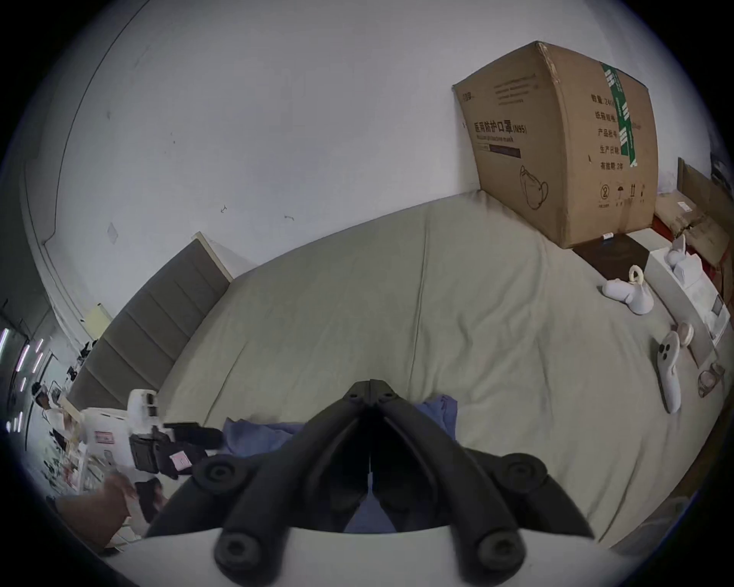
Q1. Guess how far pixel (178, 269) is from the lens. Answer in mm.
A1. Approximately 858 mm.

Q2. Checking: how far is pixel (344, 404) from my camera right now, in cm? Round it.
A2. I'd say 8 cm.

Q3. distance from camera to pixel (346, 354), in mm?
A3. 418 mm.

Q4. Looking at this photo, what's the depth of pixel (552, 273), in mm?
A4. Pixel (552, 273) sits about 356 mm away.

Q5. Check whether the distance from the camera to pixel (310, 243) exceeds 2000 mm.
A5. no

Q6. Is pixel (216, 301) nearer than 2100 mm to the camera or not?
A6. yes

